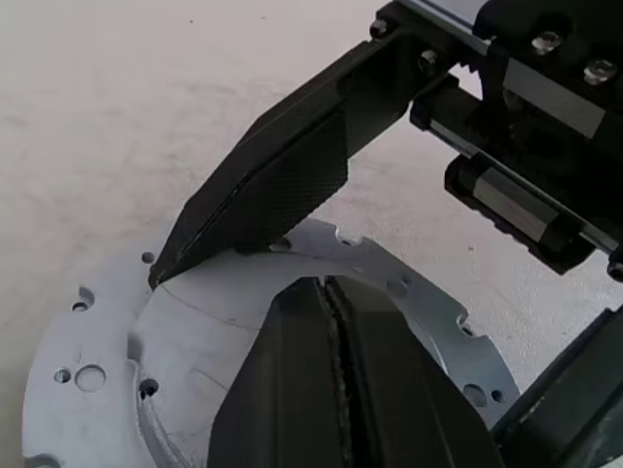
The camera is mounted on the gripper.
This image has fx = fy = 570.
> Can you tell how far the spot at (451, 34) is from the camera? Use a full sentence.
Measured from the camera, the spot at (451, 34) is 0.114 meters away.
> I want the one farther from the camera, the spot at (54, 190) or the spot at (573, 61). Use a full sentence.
Measured from the camera, the farther of the spot at (54, 190) and the spot at (573, 61) is the spot at (54, 190).
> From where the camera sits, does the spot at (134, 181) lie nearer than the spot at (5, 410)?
no
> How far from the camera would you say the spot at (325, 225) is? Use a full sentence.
The camera is separated from the spot at (325, 225) by 0.142 meters.
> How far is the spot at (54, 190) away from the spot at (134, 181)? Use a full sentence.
A straight line from the spot at (54, 190) to the spot at (134, 181) would be 0.025 meters long.
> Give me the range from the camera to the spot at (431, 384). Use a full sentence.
In camera coordinates, the spot at (431, 384) has a depth of 0.069 meters.
